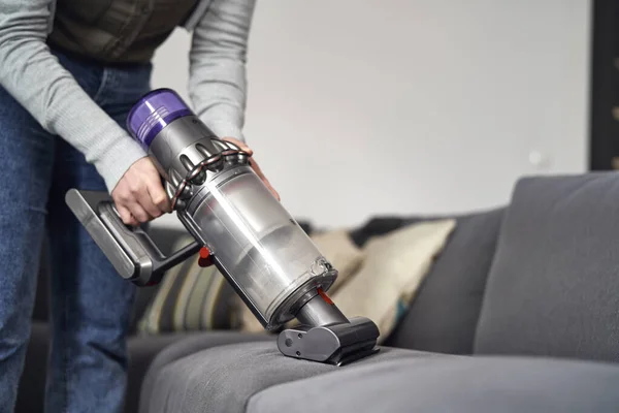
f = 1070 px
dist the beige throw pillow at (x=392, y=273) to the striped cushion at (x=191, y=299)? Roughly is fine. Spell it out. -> Forty-nine centimetres.
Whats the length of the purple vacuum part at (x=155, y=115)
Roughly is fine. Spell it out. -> Eight centimetres.
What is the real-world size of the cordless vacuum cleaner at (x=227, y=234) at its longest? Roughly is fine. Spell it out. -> Forty-four centimetres.
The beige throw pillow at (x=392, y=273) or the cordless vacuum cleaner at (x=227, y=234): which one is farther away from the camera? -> The beige throw pillow.
